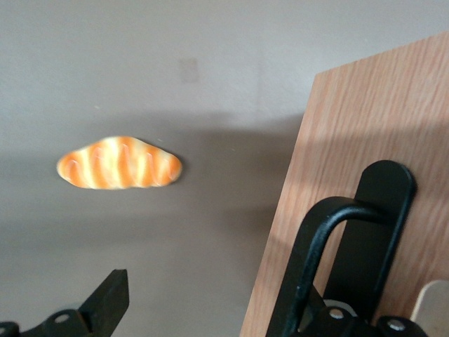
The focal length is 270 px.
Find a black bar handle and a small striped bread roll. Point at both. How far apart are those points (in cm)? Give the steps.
Black bar handle: at (319, 246), depth ≈ 11.7 cm
Small striped bread roll: at (120, 163), depth ≈ 30.4 cm
Offset across the image ≈ 16.4 cm
Depth offset = 30.4 - 11.7 = 18.7 cm
Distance = sqrt(offset across the image^2 + depth offset^2) = sqrt(16.4^2 + 18.7^2) = 24.9 cm
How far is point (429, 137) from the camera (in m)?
0.125
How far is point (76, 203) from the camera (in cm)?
33.6
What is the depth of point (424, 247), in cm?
11.6
